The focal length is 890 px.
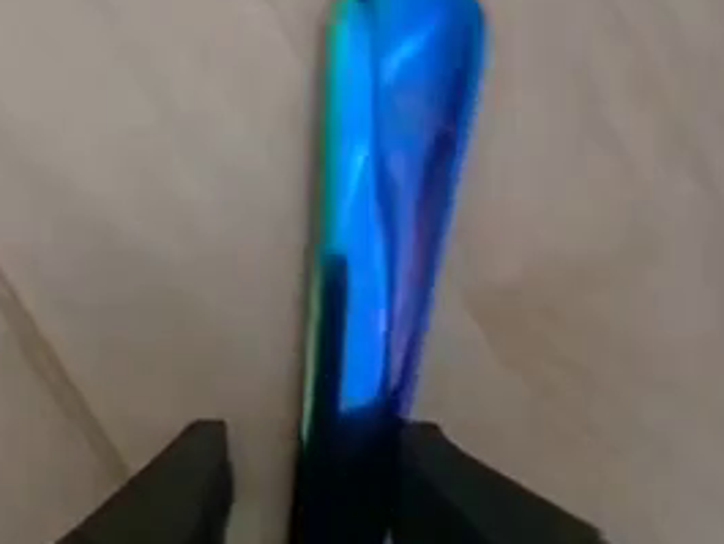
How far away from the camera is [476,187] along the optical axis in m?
0.11

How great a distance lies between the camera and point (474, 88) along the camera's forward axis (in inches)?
4.10

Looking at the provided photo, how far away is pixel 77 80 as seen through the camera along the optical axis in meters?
0.10

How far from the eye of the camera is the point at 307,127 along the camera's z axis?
0.338ft

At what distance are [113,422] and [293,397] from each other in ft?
0.07

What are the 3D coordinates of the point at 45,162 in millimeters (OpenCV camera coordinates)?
(-36, -12, 95)

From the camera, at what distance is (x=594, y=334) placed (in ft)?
0.36

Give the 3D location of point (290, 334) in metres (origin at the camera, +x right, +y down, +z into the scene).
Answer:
(-0.008, 0.007, 0.101)

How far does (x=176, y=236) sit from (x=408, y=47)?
33mm

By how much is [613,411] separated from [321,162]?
0.149 feet

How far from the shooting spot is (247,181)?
0.10 meters

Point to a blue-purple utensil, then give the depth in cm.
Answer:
(378, 165), 10.1 cm

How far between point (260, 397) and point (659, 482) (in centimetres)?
4.9

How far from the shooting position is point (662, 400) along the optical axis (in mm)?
111

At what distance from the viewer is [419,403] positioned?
0.343 ft
